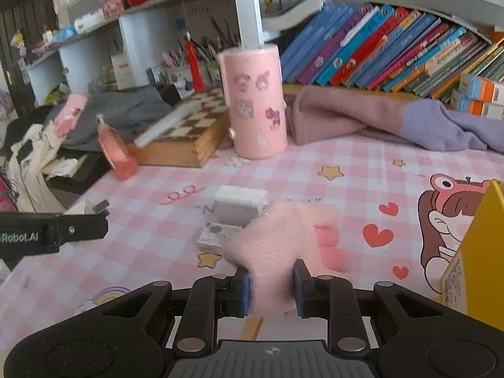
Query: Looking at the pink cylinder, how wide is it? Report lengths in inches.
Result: 3.1 inches
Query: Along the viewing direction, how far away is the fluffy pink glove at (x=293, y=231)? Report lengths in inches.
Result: 5.7 inches
